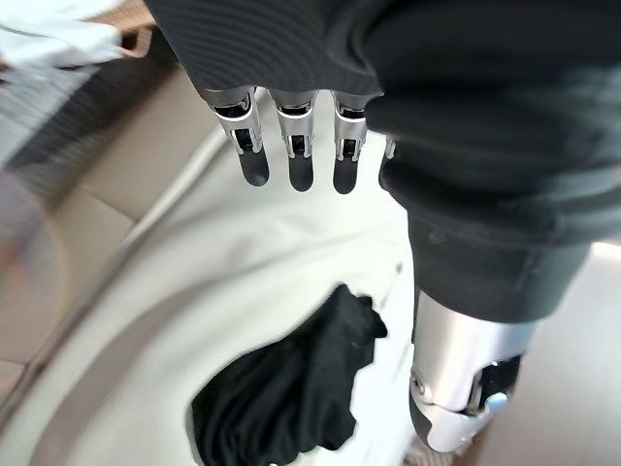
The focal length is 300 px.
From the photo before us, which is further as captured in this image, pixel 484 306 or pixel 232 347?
pixel 232 347

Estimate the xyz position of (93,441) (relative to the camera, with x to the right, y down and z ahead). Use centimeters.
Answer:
(-26.1, 21.2, 34.8)

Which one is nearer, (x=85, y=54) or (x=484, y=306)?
(x=484, y=306)

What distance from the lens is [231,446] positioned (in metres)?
0.391

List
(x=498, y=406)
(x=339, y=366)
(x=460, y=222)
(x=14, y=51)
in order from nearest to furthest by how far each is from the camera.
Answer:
(x=460, y=222), (x=498, y=406), (x=14, y=51), (x=339, y=366)

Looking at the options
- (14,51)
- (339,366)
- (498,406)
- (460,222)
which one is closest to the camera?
(460,222)

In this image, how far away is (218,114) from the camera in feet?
0.416

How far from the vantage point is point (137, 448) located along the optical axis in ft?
1.178

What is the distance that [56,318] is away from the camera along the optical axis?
15.28 inches

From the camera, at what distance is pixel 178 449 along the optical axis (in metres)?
0.379

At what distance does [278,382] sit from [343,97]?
38.1 centimetres

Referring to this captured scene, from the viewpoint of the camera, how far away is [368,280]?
57.4cm

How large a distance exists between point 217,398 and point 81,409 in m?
0.152

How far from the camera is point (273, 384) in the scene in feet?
1.354

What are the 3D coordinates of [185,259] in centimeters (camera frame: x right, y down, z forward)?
(-18.0, 0.8, 40.4)

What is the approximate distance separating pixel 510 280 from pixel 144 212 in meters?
0.473

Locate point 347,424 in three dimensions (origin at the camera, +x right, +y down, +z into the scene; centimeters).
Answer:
(3.9, 26.8, 48.7)

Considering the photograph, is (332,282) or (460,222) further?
(332,282)

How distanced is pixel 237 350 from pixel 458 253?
0.390m

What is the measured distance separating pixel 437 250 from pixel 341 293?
0.445 metres

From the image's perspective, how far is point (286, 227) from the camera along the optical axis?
42.9 cm

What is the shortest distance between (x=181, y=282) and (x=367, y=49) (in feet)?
1.311

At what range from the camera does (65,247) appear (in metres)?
0.386
